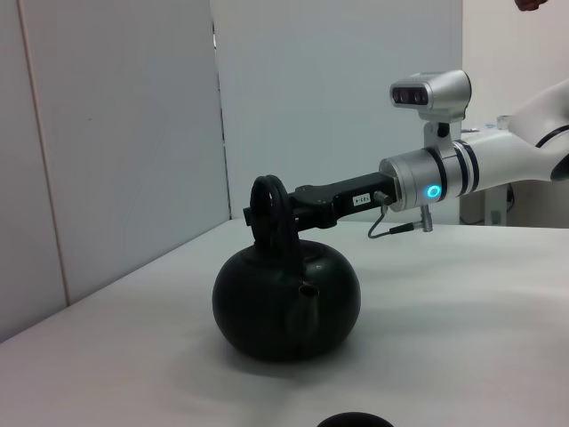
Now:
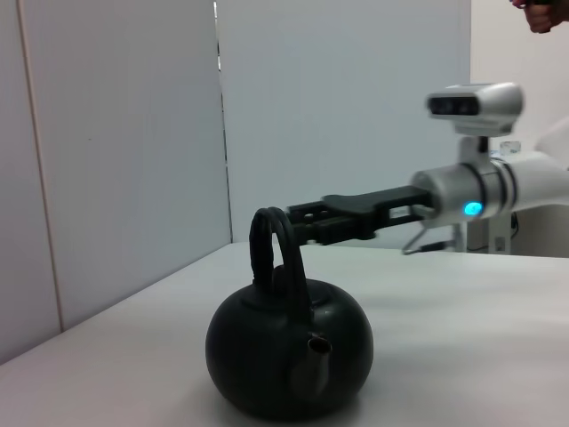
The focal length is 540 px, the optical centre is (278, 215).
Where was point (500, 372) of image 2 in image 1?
[485, 335]
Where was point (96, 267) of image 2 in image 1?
[99, 243]
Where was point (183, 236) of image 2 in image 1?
[183, 213]
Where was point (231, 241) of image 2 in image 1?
[230, 218]
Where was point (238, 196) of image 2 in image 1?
[236, 173]
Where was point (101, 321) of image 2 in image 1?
[106, 295]
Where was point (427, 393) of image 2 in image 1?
[416, 355]
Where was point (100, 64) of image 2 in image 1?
[97, 45]
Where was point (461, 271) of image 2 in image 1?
[453, 242]
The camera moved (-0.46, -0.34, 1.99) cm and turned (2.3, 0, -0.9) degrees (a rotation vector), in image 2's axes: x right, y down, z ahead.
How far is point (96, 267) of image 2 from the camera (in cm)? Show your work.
In image 1: (99, 243)
Lens distortion: small
With the camera's turn undone = (99, 243) rotated by (-2.3, 0, 0.9) degrees = (98, 262)
Shift in y = 262 - 267 = -5 px, too small to triangulate
Depth ≈ 66.3 cm
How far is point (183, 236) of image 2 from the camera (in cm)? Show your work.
In image 1: (183, 213)
Lens distortion: small
With the camera's turn undone = (183, 213) rotated by (-2.3, 0, 0.9) degrees = (183, 233)
Shift in y = 233 - 236 = -3 px, too small to triangulate
Depth ≈ 83.6 cm
